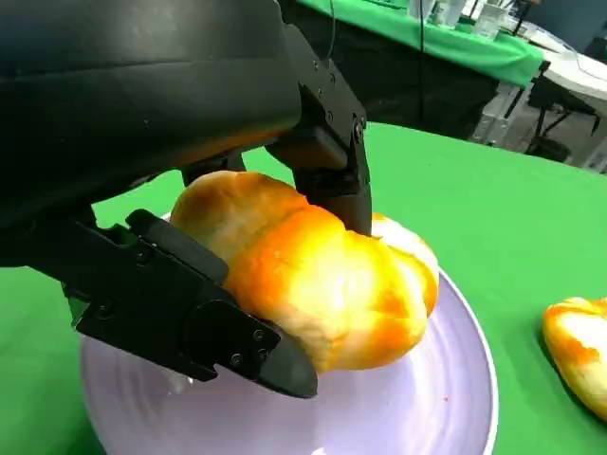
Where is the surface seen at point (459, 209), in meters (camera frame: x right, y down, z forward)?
(0.146, -0.018, 0.361)

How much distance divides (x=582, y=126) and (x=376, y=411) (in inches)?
148.70

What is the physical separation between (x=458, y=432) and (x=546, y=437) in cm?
6.4

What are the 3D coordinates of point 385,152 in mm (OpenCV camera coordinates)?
(88, -88, 429)

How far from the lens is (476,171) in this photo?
446mm

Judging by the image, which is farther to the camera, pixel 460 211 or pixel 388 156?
pixel 388 156

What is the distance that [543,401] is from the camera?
0.682 ft

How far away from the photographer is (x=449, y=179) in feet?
1.342

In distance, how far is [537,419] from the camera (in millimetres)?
198

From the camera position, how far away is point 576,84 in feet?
2.795

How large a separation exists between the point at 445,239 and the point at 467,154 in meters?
0.218

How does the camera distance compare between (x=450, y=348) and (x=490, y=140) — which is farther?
(x=490, y=140)

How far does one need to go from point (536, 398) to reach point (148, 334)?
0.219m

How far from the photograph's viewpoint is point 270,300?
102 millimetres

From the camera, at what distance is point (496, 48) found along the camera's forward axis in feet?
2.501

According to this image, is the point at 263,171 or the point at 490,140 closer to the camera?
the point at 263,171

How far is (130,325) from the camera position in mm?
81

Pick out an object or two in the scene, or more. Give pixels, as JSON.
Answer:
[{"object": "bread", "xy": [313, 285]}]
